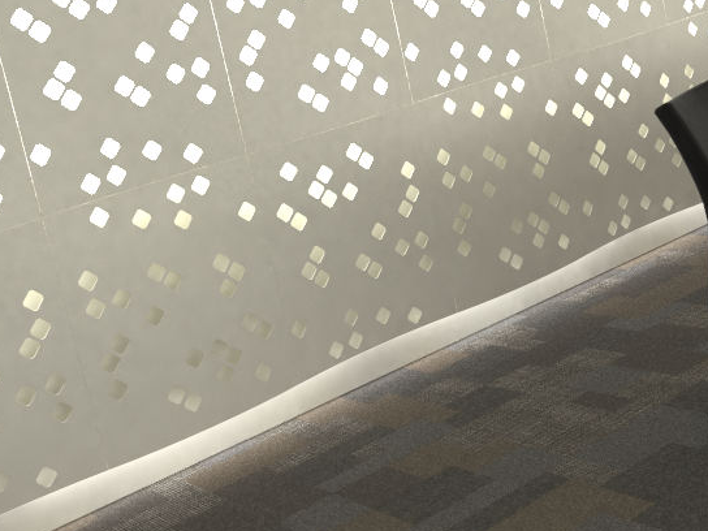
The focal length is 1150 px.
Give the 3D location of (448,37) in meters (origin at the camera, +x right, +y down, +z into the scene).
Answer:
(0.29, -0.69, 3.47)

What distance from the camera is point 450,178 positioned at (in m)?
3.57

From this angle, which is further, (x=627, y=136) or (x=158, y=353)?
(x=627, y=136)

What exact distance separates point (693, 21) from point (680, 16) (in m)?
0.08

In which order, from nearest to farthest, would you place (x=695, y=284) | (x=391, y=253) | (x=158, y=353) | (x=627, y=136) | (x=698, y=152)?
1. (x=698, y=152)
2. (x=158, y=353)
3. (x=391, y=253)
4. (x=695, y=284)
5. (x=627, y=136)

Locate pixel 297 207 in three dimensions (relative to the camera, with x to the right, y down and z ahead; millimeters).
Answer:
(-156, -159, 3160)

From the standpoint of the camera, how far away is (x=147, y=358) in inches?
115

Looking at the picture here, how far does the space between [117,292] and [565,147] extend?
5.28ft

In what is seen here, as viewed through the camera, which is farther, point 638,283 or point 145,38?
point 638,283

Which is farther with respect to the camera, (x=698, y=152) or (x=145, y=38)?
(x=145, y=38)

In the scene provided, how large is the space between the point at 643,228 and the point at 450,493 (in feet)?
5.98

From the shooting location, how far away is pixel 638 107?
13.0 feet

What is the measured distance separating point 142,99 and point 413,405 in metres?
1.09

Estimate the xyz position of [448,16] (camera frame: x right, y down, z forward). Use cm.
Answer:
(29, -75, 346)

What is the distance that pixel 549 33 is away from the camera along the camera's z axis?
12.2 feet

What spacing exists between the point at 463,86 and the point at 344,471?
4.29 ft

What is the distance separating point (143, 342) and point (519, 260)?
1.38m

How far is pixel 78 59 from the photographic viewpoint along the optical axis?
275 centimetres

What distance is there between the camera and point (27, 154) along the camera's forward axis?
8.85 feet

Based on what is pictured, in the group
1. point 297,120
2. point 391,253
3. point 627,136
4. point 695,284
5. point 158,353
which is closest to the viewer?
point 158,353

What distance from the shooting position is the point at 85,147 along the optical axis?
2793mm

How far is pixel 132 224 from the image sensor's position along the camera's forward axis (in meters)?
2.89

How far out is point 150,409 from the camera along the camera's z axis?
2.92m
